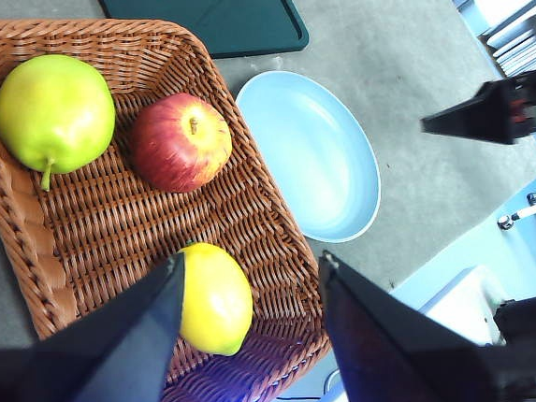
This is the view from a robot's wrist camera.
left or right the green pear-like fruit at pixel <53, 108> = left
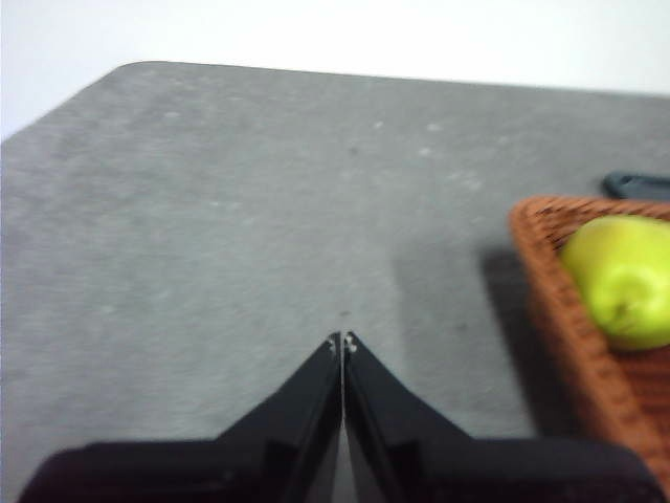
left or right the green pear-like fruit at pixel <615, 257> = right
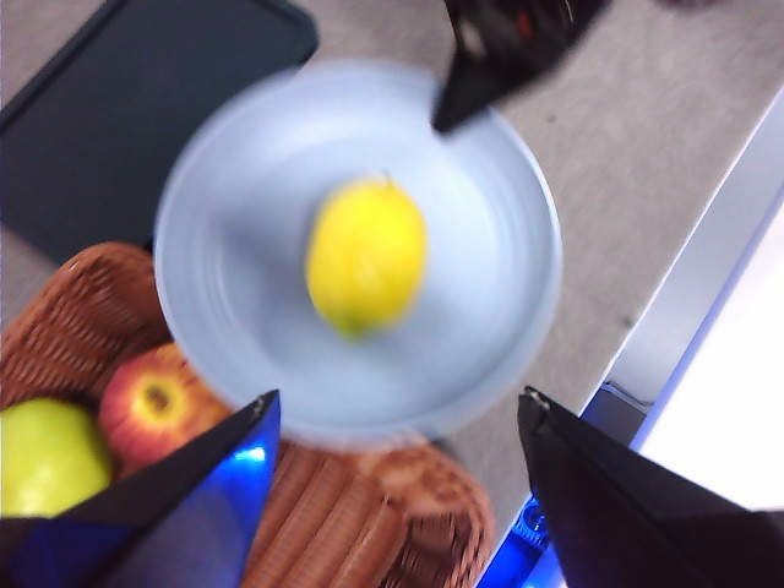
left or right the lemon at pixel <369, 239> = left
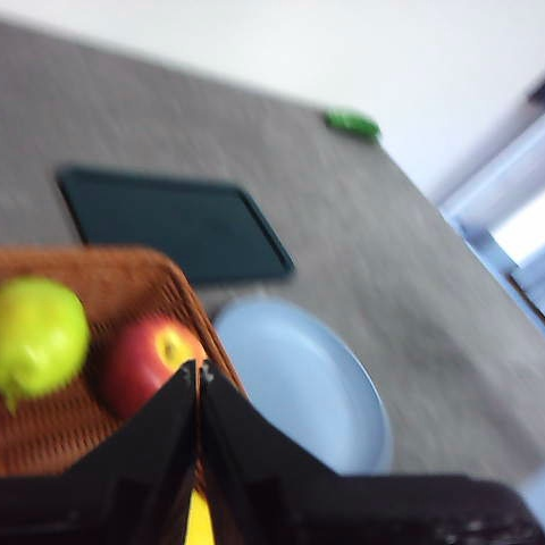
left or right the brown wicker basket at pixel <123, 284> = left
